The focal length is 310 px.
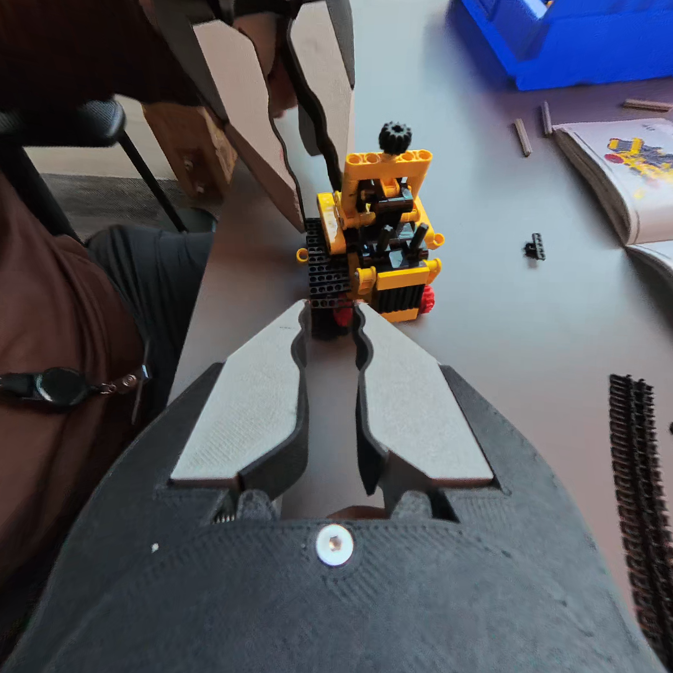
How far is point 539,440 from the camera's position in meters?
0.159

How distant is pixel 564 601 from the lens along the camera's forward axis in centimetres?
4.5

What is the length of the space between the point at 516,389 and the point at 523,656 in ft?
0.486

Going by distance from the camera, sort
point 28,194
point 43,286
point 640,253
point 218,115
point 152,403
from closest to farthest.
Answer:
point 218,115, point 640,253, point 43,286, point 152,403, point 28,194

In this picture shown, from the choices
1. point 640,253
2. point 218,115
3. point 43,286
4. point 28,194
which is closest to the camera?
point 218,115

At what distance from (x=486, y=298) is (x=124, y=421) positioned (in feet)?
1.039

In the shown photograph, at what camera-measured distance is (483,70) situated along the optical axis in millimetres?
283

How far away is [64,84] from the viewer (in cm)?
25.3

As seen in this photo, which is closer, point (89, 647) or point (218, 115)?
point (89, 647)

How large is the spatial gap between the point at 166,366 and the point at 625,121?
480 millimetres

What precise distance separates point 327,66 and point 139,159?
885mm

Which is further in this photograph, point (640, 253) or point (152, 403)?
point (152, 403)

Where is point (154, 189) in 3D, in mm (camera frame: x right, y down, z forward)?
(-530, -428, 882)

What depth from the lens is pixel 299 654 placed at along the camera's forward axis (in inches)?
1.57

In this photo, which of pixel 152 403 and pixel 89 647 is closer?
pixel 89 647

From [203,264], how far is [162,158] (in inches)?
47.19

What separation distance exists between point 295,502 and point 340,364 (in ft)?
0.232

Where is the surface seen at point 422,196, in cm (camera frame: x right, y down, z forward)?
(6.1, -10.1, 22.1)

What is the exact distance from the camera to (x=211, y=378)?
3.49 inches

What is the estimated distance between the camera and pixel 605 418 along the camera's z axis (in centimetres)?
16.4

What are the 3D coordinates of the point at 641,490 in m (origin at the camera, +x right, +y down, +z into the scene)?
(0.143, 0.072, 0.148)

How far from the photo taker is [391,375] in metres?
0.091

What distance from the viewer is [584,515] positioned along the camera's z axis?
0.481ft
